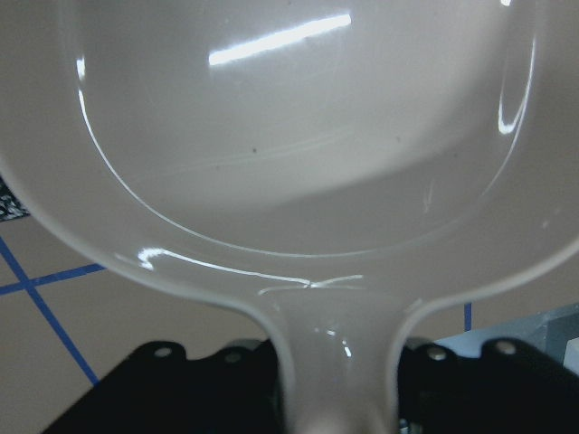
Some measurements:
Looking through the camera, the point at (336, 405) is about 10 centimeters away.
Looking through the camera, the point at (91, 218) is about 15 centimeters away.
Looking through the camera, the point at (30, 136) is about 15 centimeters away.
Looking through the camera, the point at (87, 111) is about 18 centimeters away.
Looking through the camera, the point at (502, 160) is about 19 centimeters away.
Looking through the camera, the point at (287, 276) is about 16 centimeters away.
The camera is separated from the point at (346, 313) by 13 centimeters.
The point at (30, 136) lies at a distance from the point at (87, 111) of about 3 centimeters.
